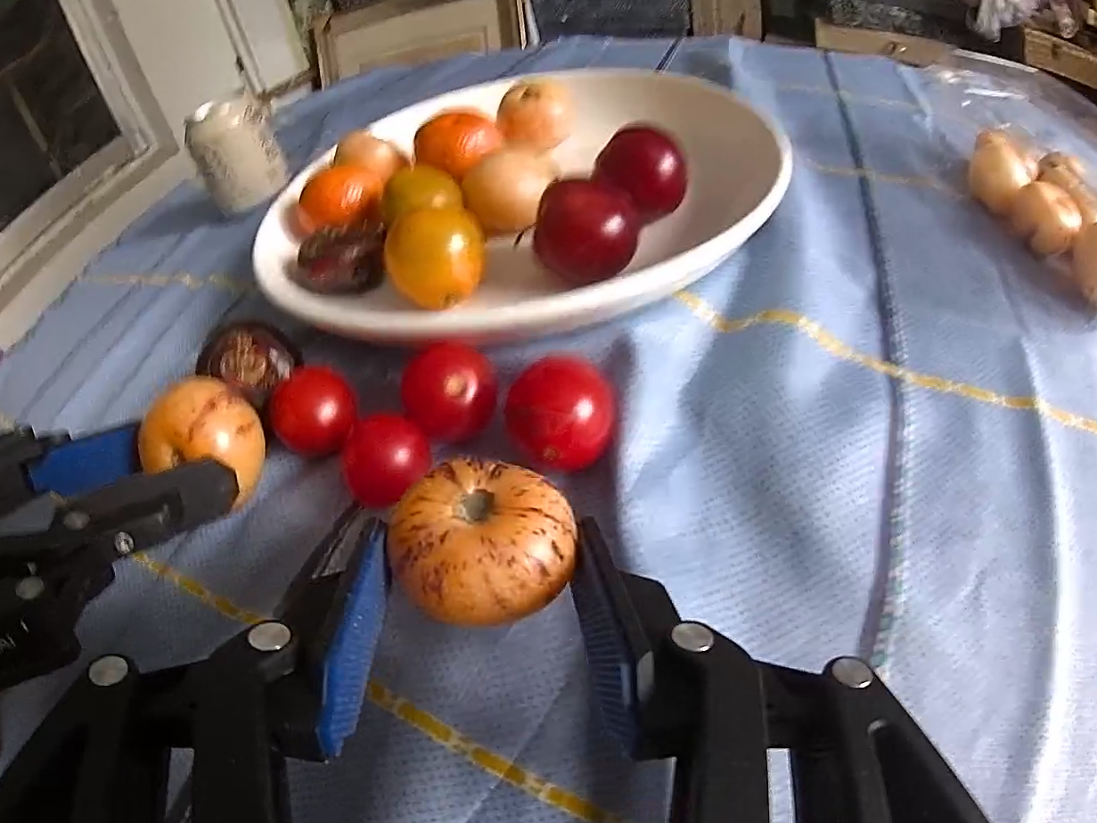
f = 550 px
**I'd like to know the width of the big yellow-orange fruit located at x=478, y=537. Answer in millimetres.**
39

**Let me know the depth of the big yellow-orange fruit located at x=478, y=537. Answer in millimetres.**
104

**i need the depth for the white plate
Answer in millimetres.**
221

